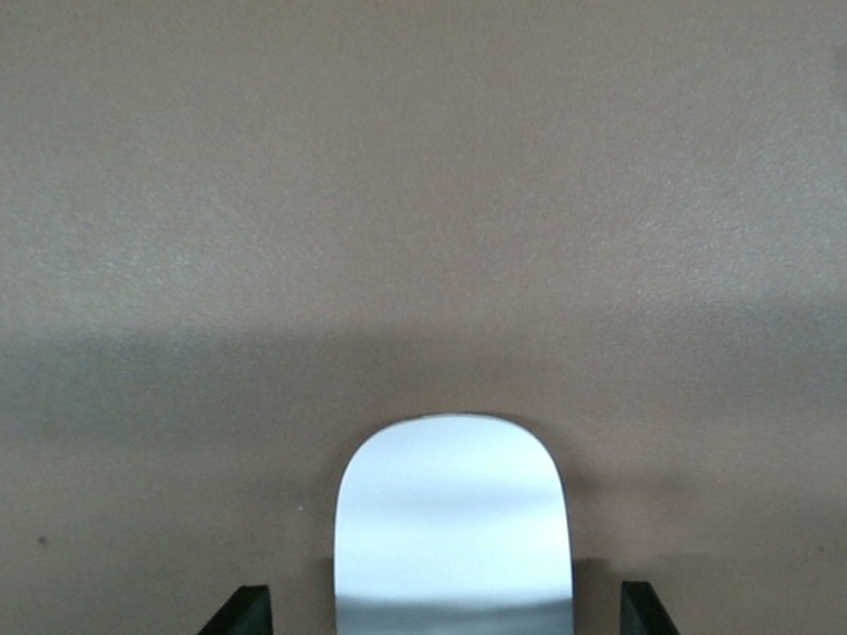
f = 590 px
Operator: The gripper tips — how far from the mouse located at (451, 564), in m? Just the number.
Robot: 0.018
